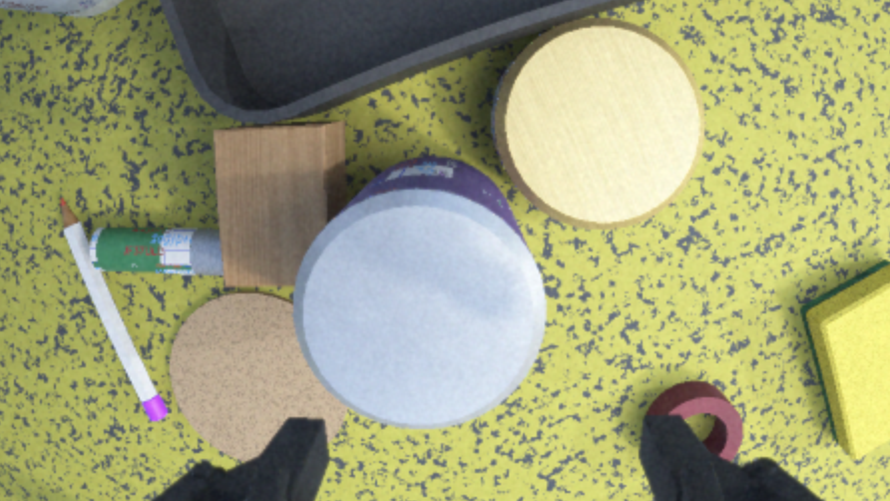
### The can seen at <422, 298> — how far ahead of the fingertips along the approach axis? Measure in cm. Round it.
4 centimeters

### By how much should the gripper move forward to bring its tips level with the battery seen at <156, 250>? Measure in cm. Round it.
12 centimeters

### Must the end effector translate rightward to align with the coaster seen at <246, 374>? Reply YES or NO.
NO

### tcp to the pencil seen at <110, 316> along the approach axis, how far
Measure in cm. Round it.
13 centimeters

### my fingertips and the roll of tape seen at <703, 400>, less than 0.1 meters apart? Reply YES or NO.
NO

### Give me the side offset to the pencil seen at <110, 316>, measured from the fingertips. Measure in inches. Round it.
left 7 inches

